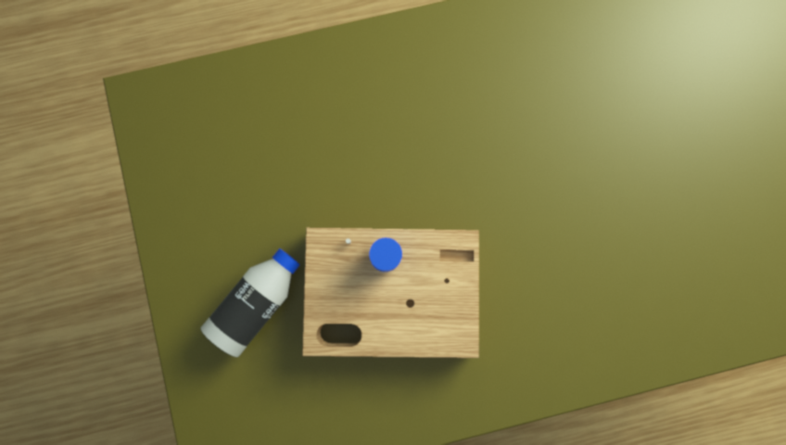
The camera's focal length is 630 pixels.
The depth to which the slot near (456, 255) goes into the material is 0.010 meters.
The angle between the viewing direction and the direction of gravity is 7°.
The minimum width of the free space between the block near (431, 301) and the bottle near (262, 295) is 0.008 meters.
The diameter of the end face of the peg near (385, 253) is 0.034 meters.
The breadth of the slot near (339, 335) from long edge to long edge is 0.025 meters.
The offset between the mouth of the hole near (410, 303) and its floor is 0.011 meters.
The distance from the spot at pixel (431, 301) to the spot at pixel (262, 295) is 0.185 meters.
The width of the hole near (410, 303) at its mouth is 0.010 meters.
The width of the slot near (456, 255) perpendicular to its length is 0.014 meters.
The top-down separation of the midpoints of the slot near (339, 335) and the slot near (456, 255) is 0.157 meters.
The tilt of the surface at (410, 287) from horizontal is 0°.
